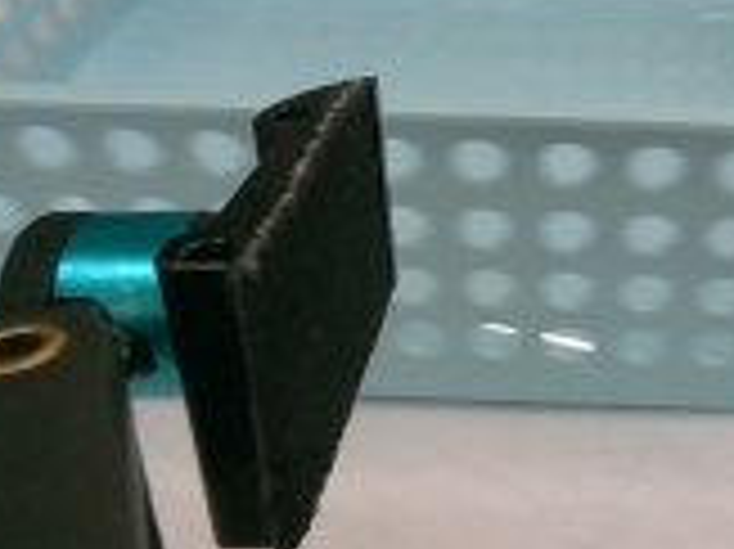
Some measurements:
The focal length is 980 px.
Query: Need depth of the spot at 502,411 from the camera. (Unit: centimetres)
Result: around 21.7 cm
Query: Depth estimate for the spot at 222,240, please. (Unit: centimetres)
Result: around 7.6 cm
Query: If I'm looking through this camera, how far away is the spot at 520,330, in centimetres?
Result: around 20.2 cm
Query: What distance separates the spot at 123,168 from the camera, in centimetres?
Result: around 19.5 cm
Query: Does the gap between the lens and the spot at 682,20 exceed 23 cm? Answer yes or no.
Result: yes
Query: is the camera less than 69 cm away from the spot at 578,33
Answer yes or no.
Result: yes
